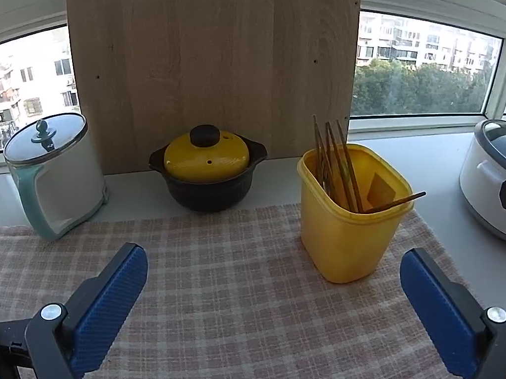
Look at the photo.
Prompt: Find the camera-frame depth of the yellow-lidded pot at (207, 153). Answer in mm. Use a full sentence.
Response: The yellow-lidded pot at (207, 153) appears at a camera distance of 474 millimetres.

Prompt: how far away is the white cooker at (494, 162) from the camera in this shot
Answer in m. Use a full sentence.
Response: Measured from the camera, the white cooker at (494, 162) is 0.415 metres away.

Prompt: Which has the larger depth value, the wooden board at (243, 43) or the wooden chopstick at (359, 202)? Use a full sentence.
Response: Checking the wooden board at (243, 43) against the wooden chopstick at (359, 202), the farther from the camera turns out to be the wooden board.

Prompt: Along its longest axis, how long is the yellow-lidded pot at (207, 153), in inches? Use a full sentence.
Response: The physical length of the yellow-lidded pot at (207, 153) comes to roughly 5.6 inches.

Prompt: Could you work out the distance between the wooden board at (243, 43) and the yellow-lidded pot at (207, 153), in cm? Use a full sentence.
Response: Going straight from the wooden board at (243, 43) to the yellow-lidded pot at (207, 153) covers 21.0 centimetres.

